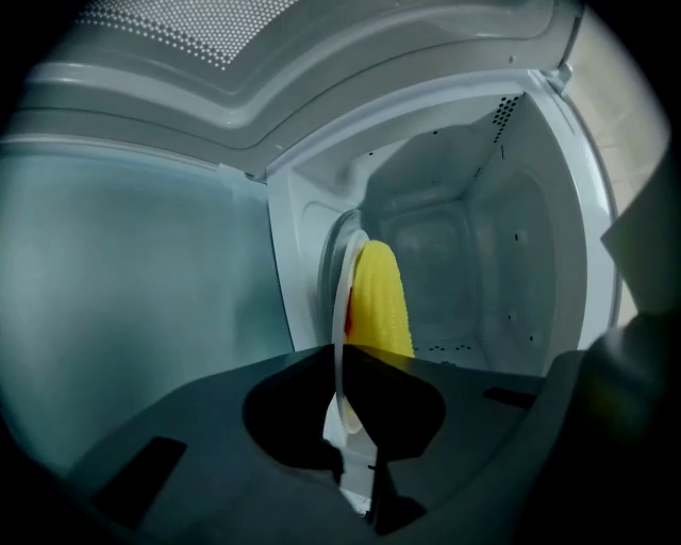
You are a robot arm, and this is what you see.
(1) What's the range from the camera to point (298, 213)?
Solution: About 11.9 centimetres from the camera.
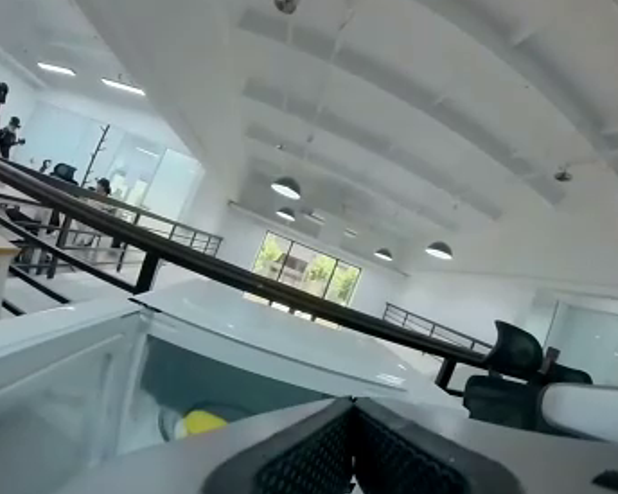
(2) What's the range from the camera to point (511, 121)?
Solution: About 296.0 centimetres from the camera.
